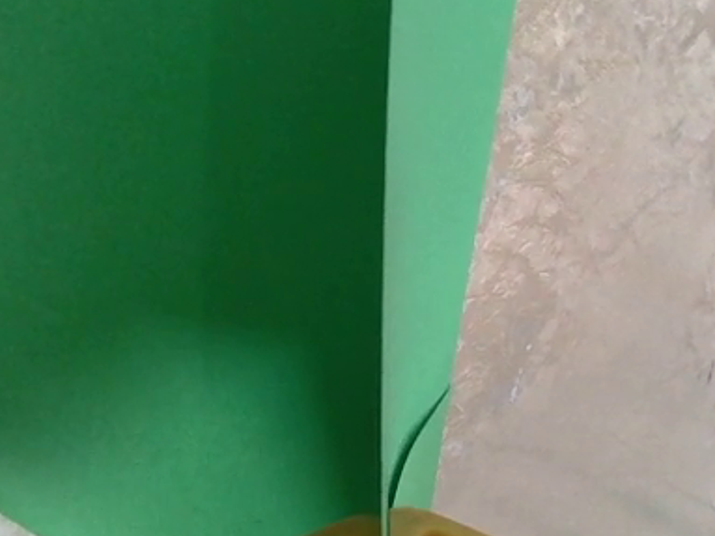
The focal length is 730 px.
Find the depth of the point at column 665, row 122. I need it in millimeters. About 217 mm
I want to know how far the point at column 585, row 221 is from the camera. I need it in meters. About 0.20 m
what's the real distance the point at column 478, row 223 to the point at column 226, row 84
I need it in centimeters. About 8 cm
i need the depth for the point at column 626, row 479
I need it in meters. About 0.29 m
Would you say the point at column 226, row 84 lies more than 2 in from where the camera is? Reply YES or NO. YES
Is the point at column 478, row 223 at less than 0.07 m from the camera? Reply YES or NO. NO
